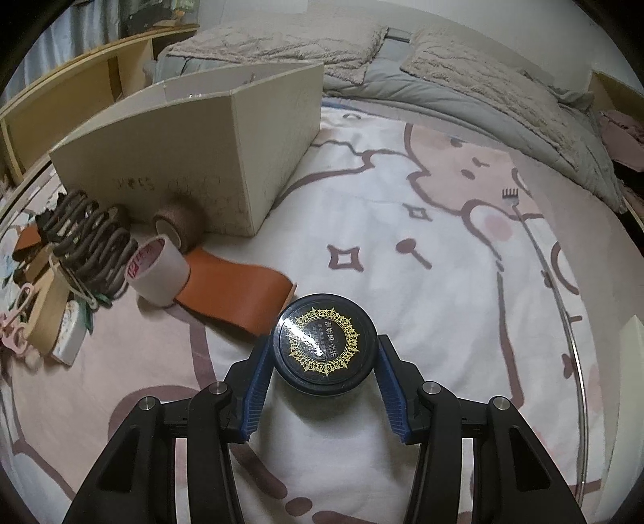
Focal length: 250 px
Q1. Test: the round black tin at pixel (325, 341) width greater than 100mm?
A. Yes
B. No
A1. B

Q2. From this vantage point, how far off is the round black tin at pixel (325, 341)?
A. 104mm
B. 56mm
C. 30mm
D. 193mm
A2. A

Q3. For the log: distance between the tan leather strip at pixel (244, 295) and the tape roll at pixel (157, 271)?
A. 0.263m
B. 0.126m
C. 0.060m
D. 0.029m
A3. C

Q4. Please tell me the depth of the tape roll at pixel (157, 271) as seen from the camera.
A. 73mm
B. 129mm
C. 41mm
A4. B

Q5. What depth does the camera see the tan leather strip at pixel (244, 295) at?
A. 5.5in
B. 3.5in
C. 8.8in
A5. A

